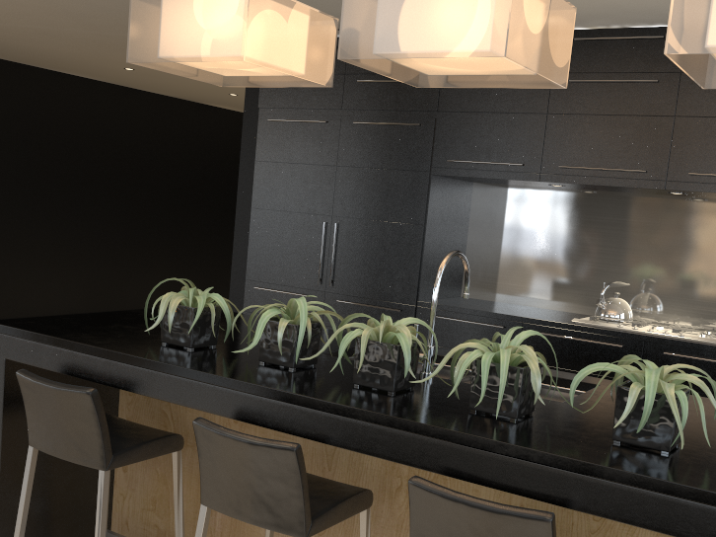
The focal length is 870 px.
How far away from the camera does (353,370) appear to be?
261cm

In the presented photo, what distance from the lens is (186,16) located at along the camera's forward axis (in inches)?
118

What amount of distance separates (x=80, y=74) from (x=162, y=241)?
2349mm

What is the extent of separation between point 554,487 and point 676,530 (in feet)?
0.91

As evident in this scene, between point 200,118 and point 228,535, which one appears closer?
point 228,535

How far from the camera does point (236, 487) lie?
245 centimetres

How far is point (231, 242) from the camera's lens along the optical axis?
11.9 meters

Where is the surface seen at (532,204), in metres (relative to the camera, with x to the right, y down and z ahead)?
(1.18, -0.43, 6.02)

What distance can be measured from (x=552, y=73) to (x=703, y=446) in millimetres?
1201

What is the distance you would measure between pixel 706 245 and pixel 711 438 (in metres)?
3.36

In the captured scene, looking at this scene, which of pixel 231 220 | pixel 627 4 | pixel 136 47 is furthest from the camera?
pixel 231 220

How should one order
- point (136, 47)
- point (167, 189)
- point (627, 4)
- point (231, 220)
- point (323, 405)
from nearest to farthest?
point (323, 405) → point (136, 47) → point (627, 4) → point (167, 189) → point (231, 220)

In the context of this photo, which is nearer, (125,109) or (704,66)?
(704,66)

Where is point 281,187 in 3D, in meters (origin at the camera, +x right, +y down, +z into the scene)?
(-0.55, -0.58, 6.23)

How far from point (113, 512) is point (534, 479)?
2180 millimetres

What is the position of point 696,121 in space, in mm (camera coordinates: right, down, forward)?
(1824, -786, 4835)

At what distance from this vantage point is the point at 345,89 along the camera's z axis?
19.5 ft

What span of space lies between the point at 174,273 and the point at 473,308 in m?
6.26

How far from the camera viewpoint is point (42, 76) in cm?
897

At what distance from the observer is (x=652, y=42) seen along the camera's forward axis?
4949mm

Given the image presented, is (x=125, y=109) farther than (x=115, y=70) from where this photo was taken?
Yes

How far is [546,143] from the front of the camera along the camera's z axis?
5.25m

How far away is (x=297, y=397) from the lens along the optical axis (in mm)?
2422
